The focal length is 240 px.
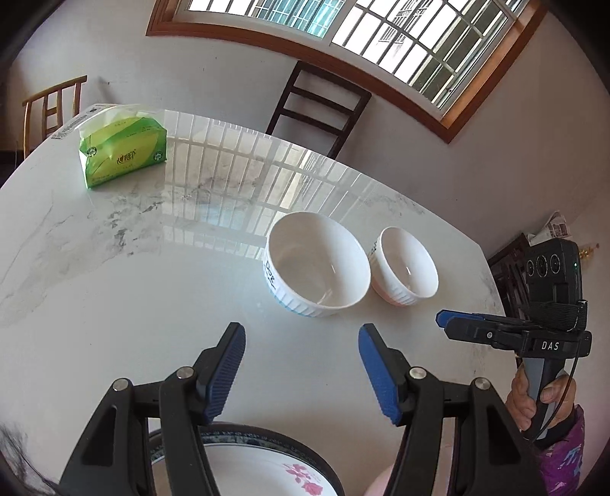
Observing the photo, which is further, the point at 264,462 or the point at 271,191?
the point at 271,191

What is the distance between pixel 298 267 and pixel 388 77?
3.514 feet

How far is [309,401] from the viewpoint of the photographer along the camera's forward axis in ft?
0.68

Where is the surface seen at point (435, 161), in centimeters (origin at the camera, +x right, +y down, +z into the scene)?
(73.6, -55.8, 104.3)

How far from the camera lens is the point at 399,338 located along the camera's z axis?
0.29 metres

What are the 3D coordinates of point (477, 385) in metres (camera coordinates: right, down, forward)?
(0.066, 0.045, 0.060)

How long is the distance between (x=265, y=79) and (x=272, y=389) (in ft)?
3.36

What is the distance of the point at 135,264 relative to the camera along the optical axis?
0.20 metres

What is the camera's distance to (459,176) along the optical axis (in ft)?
3.60

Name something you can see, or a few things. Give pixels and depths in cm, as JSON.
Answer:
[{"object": "flowered plate", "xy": [267, 464], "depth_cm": 12.9}, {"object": "green tissue pack", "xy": [122, 153], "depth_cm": 21.6}, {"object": "blue-based bowl", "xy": [318, 265], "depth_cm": 28.5}, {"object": "pink-based bowl", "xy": [404, 267], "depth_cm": 35.1}]

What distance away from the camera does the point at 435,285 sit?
29.6 cm

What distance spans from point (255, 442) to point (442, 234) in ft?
2.05

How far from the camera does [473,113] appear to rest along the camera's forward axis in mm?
749

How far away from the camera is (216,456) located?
0.12 meters

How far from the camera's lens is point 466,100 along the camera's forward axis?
0.72 meters

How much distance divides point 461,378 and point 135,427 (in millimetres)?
448

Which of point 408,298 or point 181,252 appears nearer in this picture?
point 181,252

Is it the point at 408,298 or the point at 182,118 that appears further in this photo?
the point at 182,118
